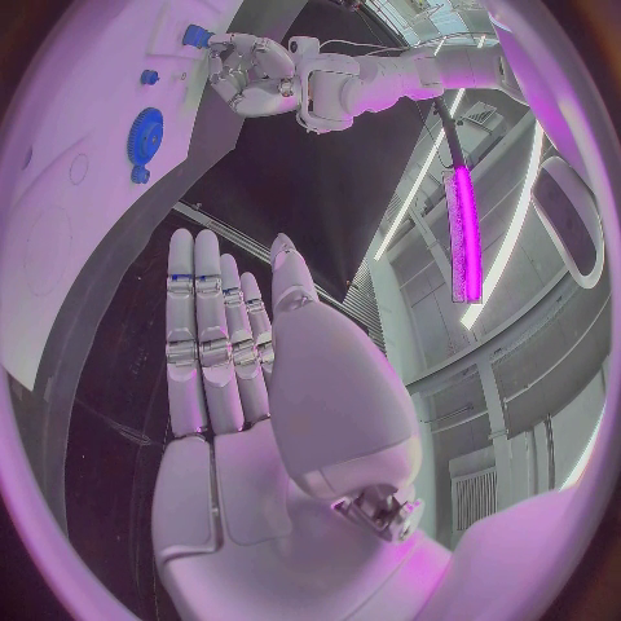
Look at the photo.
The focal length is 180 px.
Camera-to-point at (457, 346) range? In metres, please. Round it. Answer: 1.85 metres
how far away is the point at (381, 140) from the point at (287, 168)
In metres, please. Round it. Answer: 0.71 metres
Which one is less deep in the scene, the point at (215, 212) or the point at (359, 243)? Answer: the point at (215, 212)
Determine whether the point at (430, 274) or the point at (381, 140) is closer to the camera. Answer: the point at (381, 140)
